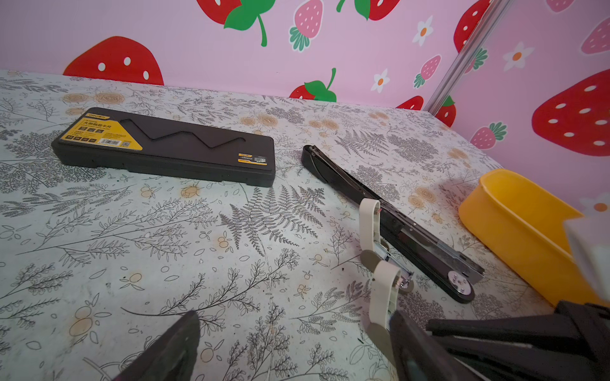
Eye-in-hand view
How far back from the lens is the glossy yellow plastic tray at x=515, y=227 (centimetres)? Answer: The camera is 28.8 cm from the glossy yellow plastic tray at x=515, y=227.
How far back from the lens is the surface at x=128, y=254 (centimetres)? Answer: The camera is 20.0 cm from the surface at x=128, y=254.
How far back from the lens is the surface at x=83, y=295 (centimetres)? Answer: The camera is 17.1 cm from the surface at x=83, y=295.
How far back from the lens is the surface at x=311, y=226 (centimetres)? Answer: The camera is 27.5 cm from the surface at x=311, y=226.
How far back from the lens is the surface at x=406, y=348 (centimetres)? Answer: The camera is 7.9 cm from the surface at x=406, y=348.
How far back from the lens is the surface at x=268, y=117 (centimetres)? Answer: The camera is 43.7 cm from the surface at x=268, y=117.
